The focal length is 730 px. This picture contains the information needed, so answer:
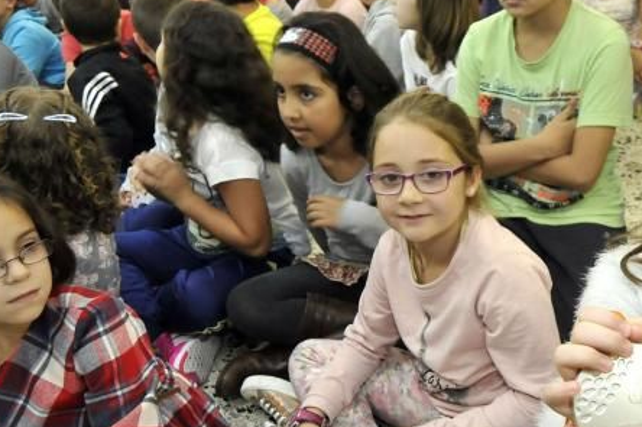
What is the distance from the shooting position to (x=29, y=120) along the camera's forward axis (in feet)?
5.88

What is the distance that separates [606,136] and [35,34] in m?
2.76

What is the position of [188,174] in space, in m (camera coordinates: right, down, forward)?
(-0.35, -0.10, 2.10)

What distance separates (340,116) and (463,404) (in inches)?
31.4

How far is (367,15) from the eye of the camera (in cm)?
340

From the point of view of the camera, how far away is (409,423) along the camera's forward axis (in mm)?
1542

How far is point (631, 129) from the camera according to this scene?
312cm

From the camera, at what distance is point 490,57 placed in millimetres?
1928

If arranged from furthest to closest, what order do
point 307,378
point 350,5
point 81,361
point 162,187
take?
1. point 350,5
2. point 162,187
3. point 307,378
4. point 81,361

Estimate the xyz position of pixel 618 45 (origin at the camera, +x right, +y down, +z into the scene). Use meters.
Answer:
(0.74, -0.42, 1.72)

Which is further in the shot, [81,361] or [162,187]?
[162,187]

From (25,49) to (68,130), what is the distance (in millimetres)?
1969

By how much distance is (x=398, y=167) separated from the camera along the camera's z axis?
1.32 m

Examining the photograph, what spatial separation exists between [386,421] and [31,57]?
8.71 ft

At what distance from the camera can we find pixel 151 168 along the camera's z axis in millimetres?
2021

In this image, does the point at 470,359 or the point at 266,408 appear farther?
the point at 266,408

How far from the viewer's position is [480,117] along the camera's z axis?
6.45ft

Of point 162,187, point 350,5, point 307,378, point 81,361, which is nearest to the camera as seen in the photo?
point 81,361

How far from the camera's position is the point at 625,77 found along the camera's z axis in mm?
1725

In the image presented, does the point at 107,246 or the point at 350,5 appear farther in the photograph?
the point at 350,5

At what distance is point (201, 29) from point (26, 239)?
2.90ft

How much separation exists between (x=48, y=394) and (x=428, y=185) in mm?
726

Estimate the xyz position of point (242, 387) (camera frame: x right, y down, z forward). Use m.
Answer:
(-0.18, 0.43, 1.85)
